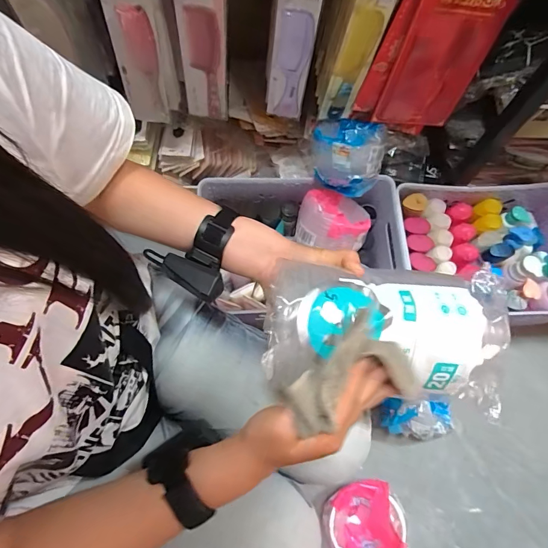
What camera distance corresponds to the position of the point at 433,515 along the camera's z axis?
30.61 inches

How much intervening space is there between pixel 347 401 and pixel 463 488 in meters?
0.689

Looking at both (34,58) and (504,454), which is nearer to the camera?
(34,58)

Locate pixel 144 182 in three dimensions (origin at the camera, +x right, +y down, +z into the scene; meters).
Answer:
(-0.140, -0.099, 0.415)

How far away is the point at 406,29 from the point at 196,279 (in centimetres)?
51.0

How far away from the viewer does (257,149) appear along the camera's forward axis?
2.729 feet

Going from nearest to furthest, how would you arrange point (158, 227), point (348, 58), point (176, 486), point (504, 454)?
point (176, 486), point (158, 227), point (348, 58), point (504, 454)

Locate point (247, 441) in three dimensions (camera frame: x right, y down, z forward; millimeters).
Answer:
(-22, 140, 321)

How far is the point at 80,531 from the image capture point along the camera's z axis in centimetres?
30.9

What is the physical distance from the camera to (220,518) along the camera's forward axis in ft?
1.217

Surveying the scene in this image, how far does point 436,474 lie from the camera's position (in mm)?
815

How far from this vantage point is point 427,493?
0.797 meters

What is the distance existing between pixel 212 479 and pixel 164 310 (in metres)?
0.254

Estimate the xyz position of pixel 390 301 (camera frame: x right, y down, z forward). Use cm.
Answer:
(10.4, 2.4, 34.3)

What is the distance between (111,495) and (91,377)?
11.2 centimetres

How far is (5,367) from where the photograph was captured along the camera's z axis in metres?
0.226

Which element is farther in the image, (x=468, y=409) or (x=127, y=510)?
(x=468, y=409)

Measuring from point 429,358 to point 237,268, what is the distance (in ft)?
0.703

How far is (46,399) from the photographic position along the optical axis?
0.818 ft

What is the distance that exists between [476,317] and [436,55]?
0.495m

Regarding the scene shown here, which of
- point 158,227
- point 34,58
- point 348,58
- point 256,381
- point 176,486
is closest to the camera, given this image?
point 34,58

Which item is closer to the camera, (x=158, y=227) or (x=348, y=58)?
(x=158, y=227)

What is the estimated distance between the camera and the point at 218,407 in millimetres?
478
